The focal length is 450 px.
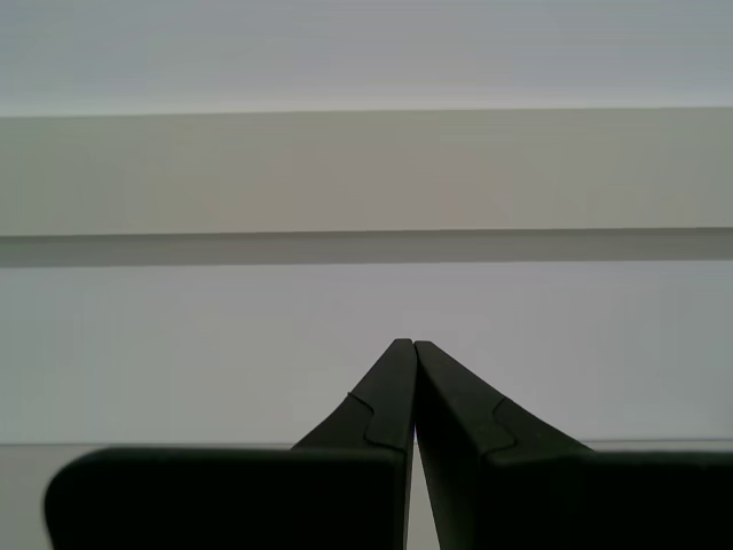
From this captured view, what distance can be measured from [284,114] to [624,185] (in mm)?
346

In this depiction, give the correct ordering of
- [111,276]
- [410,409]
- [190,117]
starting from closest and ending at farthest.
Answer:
[410,409] → [190,117] → [111,276]

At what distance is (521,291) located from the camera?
53.9 centimetres

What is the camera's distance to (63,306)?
552 millimetres

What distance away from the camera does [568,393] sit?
0.577m

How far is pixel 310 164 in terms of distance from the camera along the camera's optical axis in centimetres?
43.4

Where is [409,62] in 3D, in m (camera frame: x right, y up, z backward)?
(0.035, 0.209, -0.428)

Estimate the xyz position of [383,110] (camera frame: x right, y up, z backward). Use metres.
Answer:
(0.009, 0.157, -0.417)

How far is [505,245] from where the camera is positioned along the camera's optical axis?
0.523 metres

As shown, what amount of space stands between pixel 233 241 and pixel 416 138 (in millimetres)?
247

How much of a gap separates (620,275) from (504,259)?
0.143 m

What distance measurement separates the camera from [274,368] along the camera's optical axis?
0.574m

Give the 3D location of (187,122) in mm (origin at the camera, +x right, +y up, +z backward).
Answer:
(-177, 147, -417)

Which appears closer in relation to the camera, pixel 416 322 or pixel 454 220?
pixel 454 220

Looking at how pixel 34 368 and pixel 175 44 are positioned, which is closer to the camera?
pixel 175 44

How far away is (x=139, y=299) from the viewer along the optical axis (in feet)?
1.797

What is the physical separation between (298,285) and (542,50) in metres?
0.362

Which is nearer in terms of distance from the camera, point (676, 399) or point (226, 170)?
point (226, 170)

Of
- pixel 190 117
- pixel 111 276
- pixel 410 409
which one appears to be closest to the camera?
pixel 410 409

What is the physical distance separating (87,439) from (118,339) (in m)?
0.167

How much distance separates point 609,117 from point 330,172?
0.902 feet

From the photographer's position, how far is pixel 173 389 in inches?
23.03

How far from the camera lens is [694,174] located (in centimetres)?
44.3
